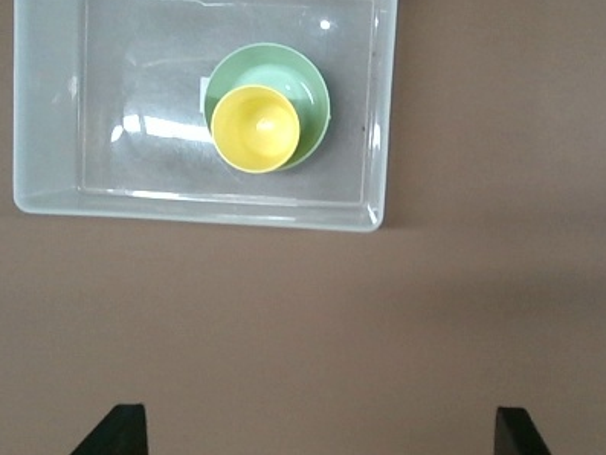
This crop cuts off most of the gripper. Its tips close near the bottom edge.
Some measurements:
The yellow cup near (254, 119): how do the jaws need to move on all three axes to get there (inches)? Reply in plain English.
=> To get to the yellow cup near (254, 119): 3.2 inches left, 4.6 inches up and 14.0 inches forward.
